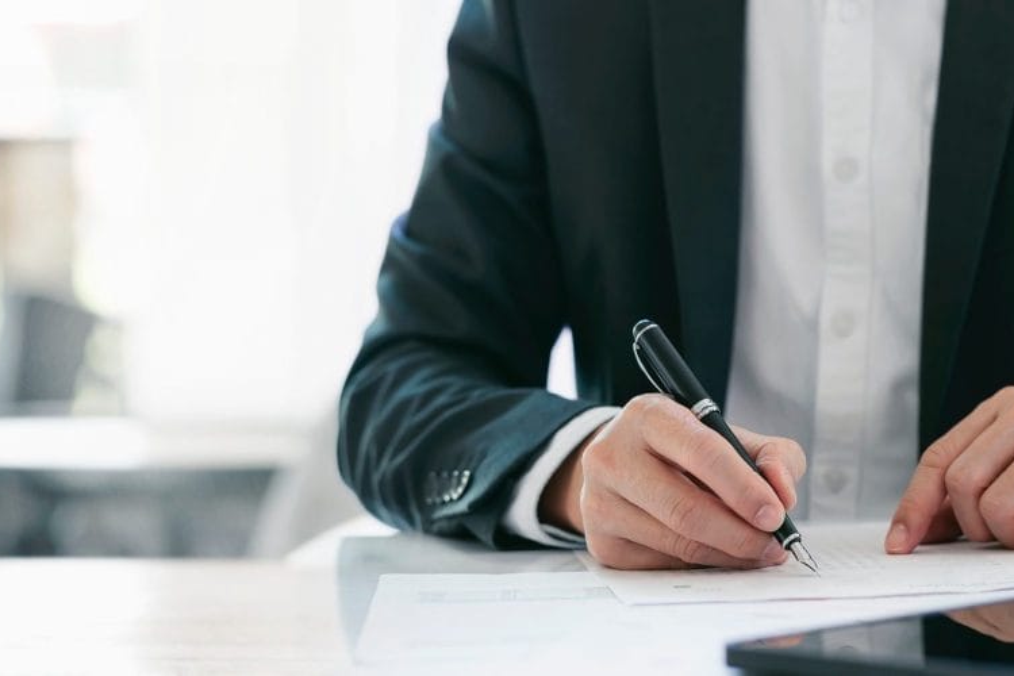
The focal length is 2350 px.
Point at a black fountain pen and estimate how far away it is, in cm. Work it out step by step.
Pixel: (705, 411)
Opposite edges: (637, 322), (818, 571)
Size in pixels = sqrt((818 - 637)^2 + (571 - 322)^2) = 308 px
Physical size ≈ 13.0 cm
Depth = focal length * physical size / size in pixels = 2350 * 13.0 / 308 = 99.2 cm
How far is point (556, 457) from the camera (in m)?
1.074
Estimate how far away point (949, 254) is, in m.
1.232
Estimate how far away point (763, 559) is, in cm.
96.1
